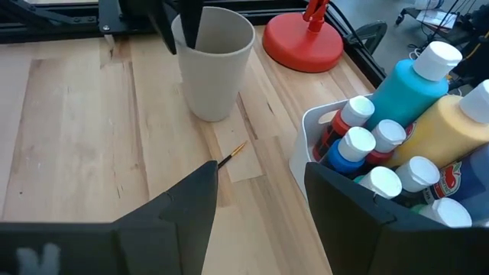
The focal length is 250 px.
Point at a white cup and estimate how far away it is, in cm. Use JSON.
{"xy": [212, 64], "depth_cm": 24.5}
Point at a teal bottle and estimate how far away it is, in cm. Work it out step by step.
Position in the image: (413, 87)
Edges: (394, 68), (428, 108)
Span in pixels = sqrt((428 - 394)**2 + (108 - 68)**2) = 52 px
Real span ~ 4.7 cm
Depth = focal length * real span / span in pixels = 250 * 4.7 / 52 = 22.6 cm
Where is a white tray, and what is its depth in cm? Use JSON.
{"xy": [311, 127], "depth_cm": 28.6}
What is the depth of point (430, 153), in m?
0.220
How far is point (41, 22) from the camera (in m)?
0.366
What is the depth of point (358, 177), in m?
0.229
